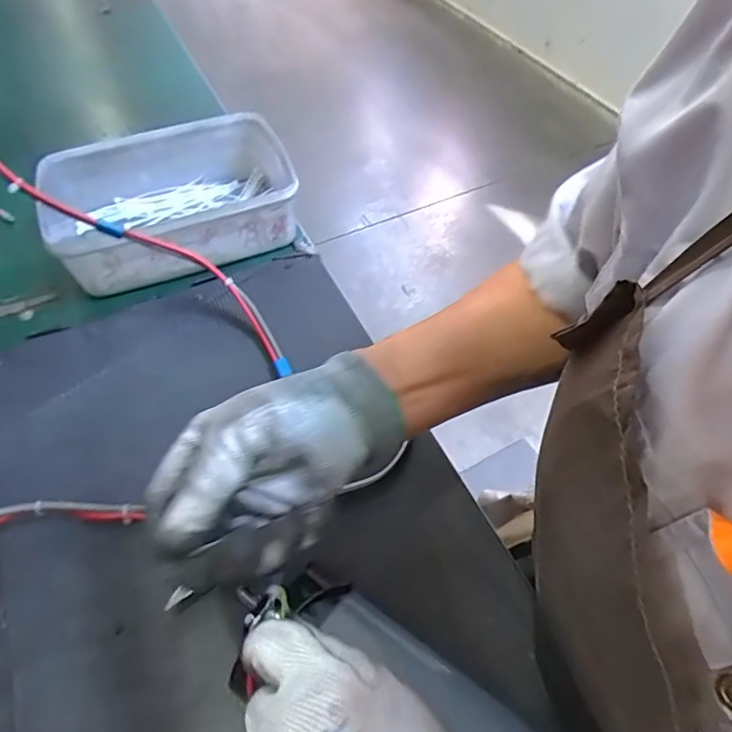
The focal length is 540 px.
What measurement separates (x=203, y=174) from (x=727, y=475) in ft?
1.847

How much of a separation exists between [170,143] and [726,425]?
56.0 centimetres

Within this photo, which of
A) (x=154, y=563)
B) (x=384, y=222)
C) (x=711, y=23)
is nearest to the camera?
(x=711, y=23)

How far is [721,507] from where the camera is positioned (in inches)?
6.73

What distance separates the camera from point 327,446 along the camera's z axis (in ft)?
0.902

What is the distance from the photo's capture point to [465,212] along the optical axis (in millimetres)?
1732

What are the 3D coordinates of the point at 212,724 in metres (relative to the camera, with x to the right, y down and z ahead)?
(-0.086, 0.200, 0.300)

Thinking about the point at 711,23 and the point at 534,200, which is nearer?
the point at 711,23

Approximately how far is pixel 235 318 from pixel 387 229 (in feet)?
4.208

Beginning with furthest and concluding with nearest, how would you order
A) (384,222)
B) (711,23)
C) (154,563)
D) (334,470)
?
1. (384,222)
2. (154,563)
3. (334,470)
4. (711,23)

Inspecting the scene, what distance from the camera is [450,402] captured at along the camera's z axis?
0.318m

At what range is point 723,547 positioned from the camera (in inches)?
5.63

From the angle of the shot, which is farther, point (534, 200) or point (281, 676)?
point (534, 200)

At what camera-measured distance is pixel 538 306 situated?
32.8 cm

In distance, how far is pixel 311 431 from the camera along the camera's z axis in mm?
269

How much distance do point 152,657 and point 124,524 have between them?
0.289ft

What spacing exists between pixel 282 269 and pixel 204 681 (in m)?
0.341

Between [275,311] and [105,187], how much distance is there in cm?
24.1

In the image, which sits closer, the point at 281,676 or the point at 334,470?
the point at 281,676

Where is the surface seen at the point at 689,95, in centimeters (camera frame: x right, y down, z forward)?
(11.5, -9.7, 19.1)

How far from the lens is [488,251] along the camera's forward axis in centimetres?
162.1

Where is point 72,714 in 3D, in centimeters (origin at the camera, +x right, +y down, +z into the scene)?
(-16.3, 19.3, 29.7)

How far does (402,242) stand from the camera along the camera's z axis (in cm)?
166.2
